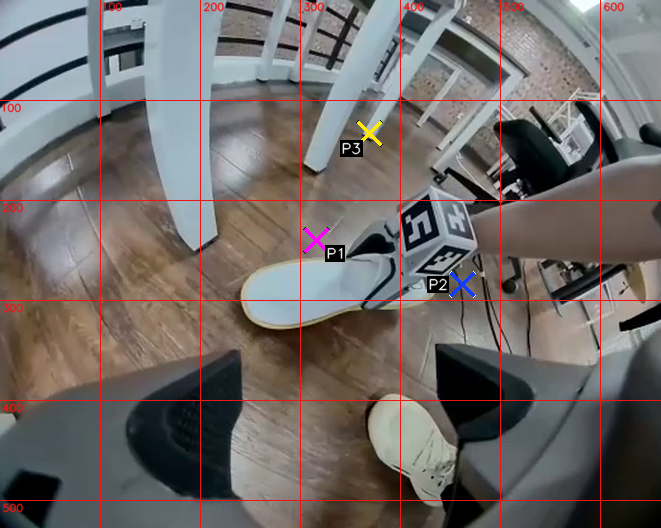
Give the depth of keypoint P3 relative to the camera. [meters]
Close to 0.856 m.
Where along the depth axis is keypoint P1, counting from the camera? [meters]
Looks like 0.404 m.
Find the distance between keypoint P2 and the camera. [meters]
0.550 m from the camera.
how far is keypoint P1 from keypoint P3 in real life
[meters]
Straight line: 0.798 m.
